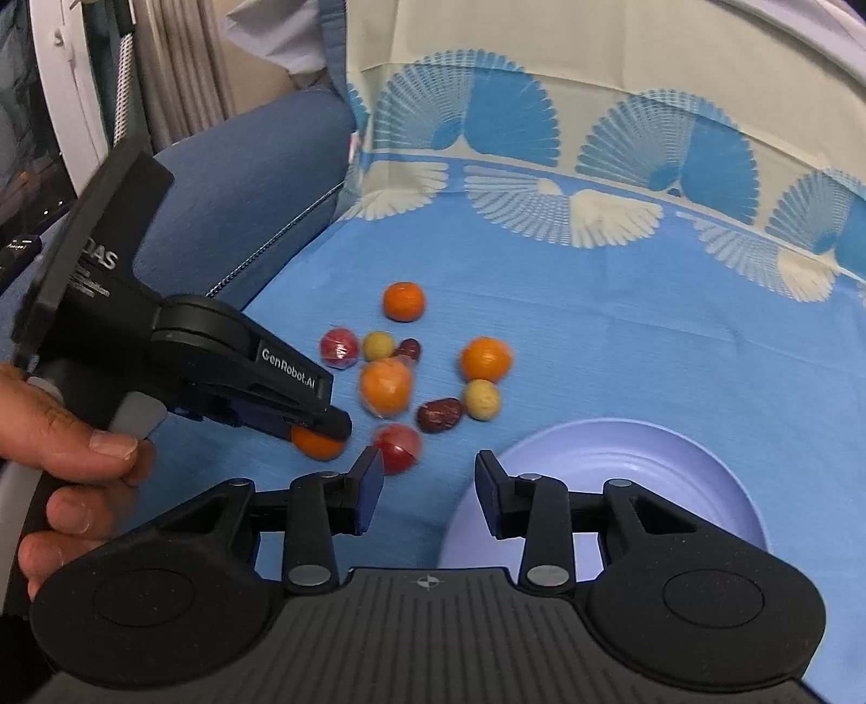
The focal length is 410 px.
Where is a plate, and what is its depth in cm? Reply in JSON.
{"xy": [584, 453], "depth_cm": 24.3}
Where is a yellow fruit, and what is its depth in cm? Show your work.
Position in the image: (482, 399)
Edge pixels: (482, 379), (482, 420)
Size in the image = 420 - 379 = 41 px
Physical size ≈ 2.9 cm
Depth = focal length * physical size / size in the image = 410 * 2.9 / 41 = 29.0 cm
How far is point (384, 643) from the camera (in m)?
0.043
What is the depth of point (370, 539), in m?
0.228
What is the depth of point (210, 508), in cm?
7.6
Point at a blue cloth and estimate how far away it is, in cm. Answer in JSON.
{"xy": [648, 328], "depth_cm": 32.8}
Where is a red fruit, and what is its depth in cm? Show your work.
Position in the image: (398, 441)
Edge pixels: (390, 424), (408, 468)
Size in the image = sqrt((408 - 390)^2 + (468 - 424)^2) = 48 px
Physical size ≈ 3.1 cm
Depth = focal length * physical size / size in the image = 410 * 3.1 / 48 = 26.5 cm
